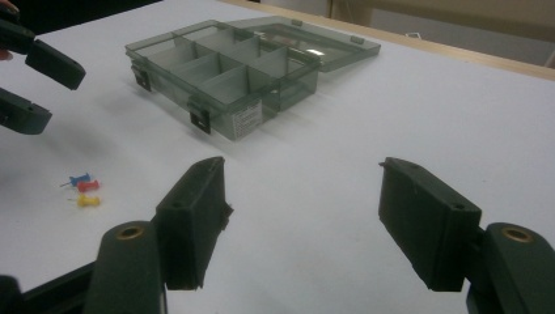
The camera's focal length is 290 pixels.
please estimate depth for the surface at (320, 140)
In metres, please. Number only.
0.272

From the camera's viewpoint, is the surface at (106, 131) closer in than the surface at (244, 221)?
Nope

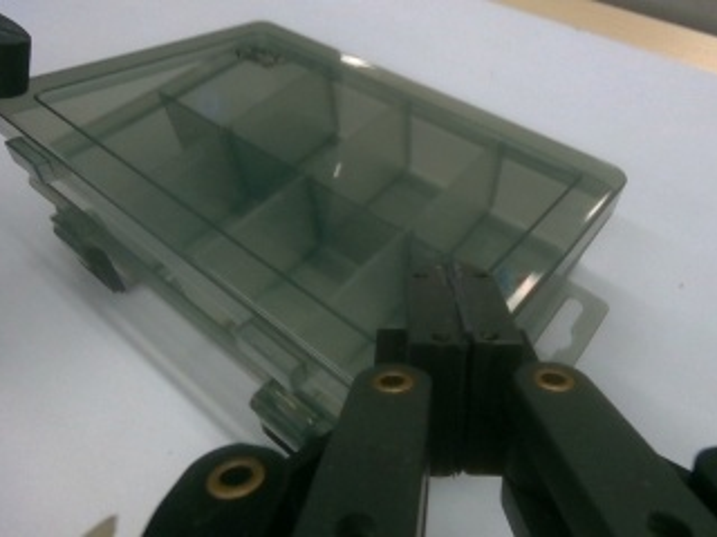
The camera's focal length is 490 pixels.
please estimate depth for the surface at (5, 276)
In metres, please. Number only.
0.227

